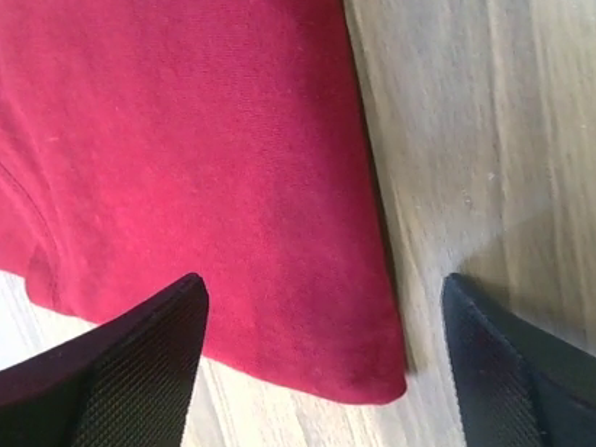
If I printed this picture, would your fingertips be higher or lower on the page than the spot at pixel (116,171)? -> Lower.
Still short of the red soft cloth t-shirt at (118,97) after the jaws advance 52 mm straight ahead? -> Yes.
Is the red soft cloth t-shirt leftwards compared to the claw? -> Yes.
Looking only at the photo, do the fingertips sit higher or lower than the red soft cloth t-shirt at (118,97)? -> Lower.
